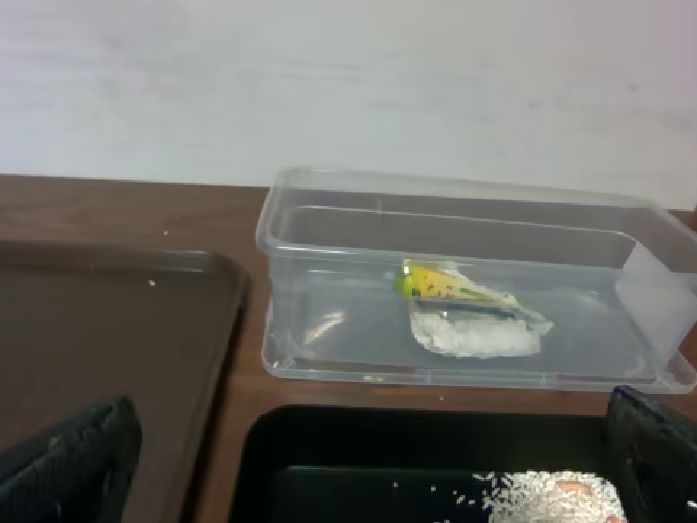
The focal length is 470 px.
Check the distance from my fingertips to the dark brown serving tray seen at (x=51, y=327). 34.4 cm.
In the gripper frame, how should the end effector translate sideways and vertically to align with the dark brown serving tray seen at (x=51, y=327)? Left by 23.3 cm; down by 12.0 cm.
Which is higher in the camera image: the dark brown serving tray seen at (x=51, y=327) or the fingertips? The dark brown serving tray seen at (x=51, y=327).
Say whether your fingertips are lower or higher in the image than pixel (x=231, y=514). Higher.
